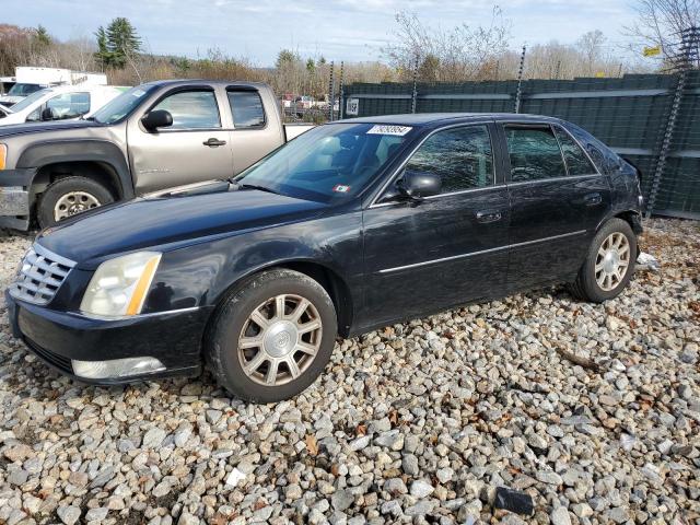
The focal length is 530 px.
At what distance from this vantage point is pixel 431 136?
3.58 meters

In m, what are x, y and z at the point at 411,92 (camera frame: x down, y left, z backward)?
(-3.75, -1.36, -11.75)

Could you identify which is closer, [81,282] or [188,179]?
[81,282]

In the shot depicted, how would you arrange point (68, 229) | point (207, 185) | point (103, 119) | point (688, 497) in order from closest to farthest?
point (688, 497) → point (68, 229) → point (207, 185) → point (103, 119)

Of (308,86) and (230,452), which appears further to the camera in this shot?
(308,86)

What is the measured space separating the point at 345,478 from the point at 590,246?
3016 mm

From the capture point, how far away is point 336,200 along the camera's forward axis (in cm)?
324

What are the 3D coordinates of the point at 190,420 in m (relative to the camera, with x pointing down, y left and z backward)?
(0.86, 0.86, -2.88)

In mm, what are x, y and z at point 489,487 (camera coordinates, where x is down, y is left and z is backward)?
(1023, -635, -2424)

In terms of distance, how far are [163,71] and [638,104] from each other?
3041cm

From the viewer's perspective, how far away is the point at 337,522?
2221 mm

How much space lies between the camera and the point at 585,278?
448cm

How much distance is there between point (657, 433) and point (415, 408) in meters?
1.29

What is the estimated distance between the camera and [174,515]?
2266mm

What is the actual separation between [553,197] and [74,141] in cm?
488

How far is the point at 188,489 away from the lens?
2.39m

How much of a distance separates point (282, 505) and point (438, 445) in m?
0.85

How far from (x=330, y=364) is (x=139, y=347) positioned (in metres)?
1.31

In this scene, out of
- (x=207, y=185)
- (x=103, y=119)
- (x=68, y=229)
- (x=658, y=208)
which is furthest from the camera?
(x=658, y=208)

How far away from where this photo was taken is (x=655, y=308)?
4.61 m

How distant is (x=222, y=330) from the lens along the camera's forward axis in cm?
275

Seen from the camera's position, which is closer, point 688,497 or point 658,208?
point 688,497

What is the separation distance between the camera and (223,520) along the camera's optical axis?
2.23 meters
